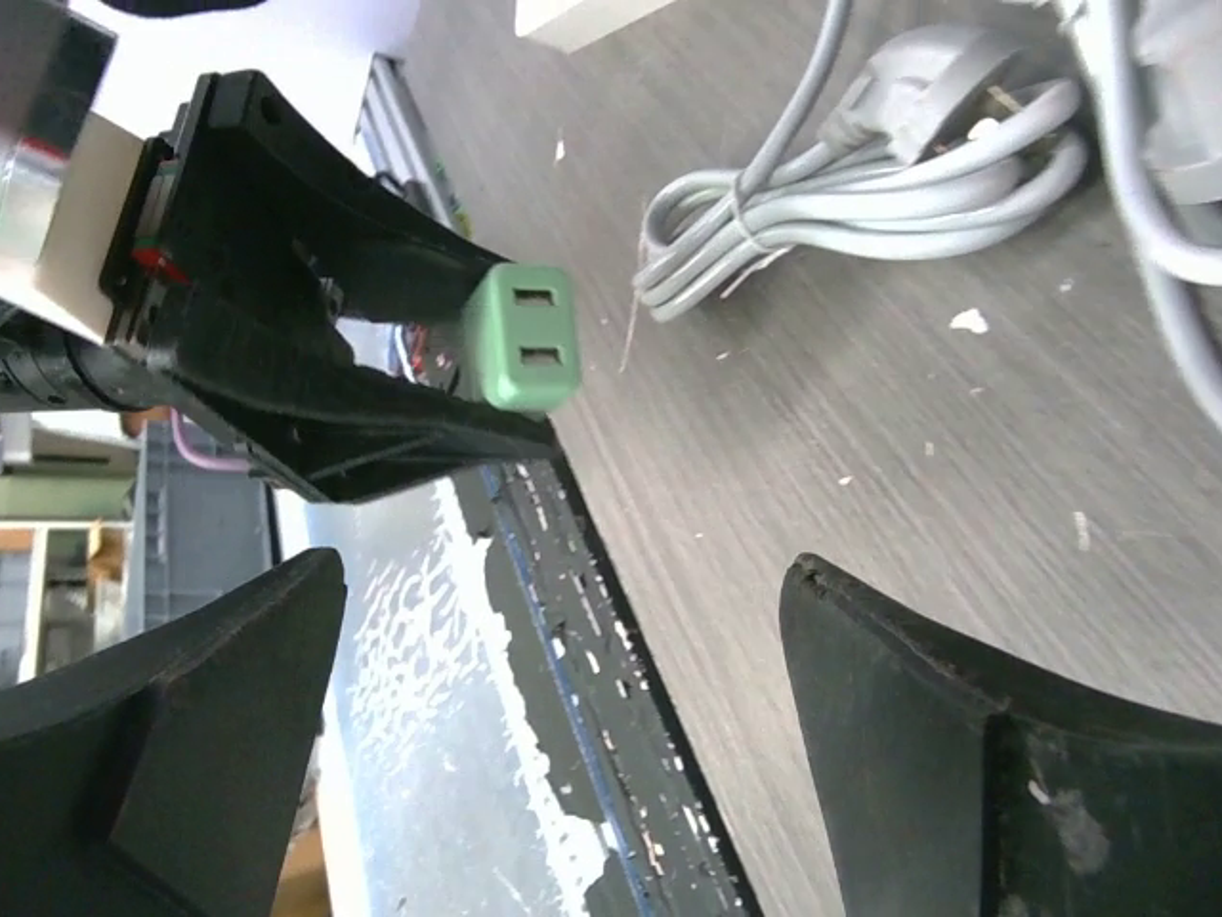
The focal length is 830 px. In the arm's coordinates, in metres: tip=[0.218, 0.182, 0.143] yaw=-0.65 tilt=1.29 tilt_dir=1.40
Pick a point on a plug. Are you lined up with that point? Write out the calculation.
Plug: at (934, 67)
Spot straight below the gripper: (993, 576)
Gap right in the picture ≈ 0.025 m, after correcting for the viewing angle (in raw pixels, the point is left of the landing spot)
Gap up in the picture ≈ 0.117 m
Picture right, in the arm's axes = (cos(yaw), sin(yaw)) = (cos(-0.65), sin(-0.65)) = (0.796, -0.605)
Picture up, in the arm's axes = (-sin(yaw), cos(yaw)) = (0.605, 0.796)
Move = gap right × picture right + gap up × picture up = 0.025 × (0.796, -0.605) + 0.117 × (0.605, 0.796) = (0.091, 0.078) m
Goal = tip + move = (0.218, 0.182) + (0.091, 0.078) = (0.309, 0.260) m
Length of the move = √(0.091² + 0.078²) = 0.120 m
Lined up (within 0.02 m)? 0.120 ≥ 0.02, so no
